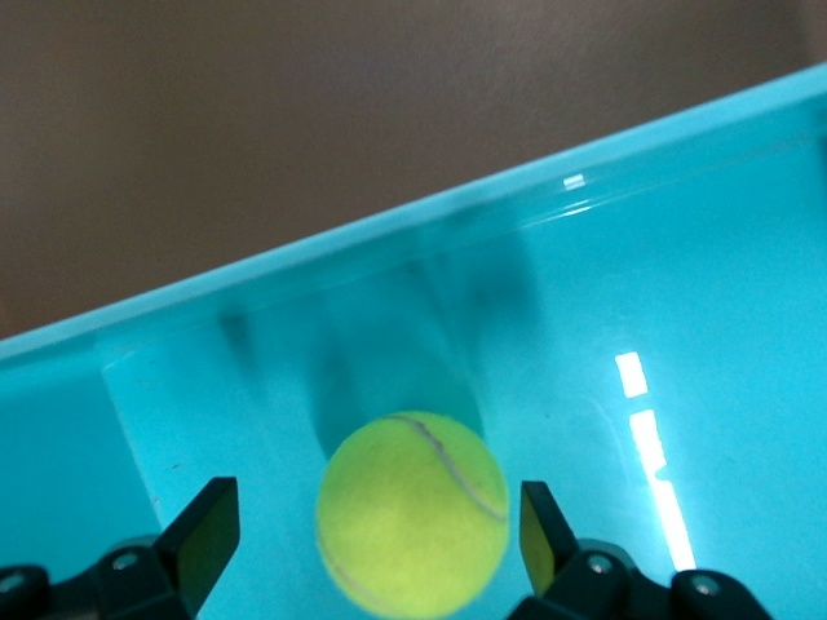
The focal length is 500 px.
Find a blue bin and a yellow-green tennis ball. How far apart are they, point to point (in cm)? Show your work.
Blue bin: pixel (610, 302), depth ≈ 17.6 cm
Yellow-green tennis ball: pixel (411, 509), depth ≈ 13.7 cm
Gap in the image plane ≈ 9.1 cm
Depth gap = 17.6 − 13.7 = 3.9 cm
Distance = √(gap in the image plane² + depth gap²) = √(9.1² + 3.9²) = 9.9 cm
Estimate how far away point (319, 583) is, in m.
0.217
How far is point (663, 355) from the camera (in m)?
0.177
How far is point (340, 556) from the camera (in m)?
0.139
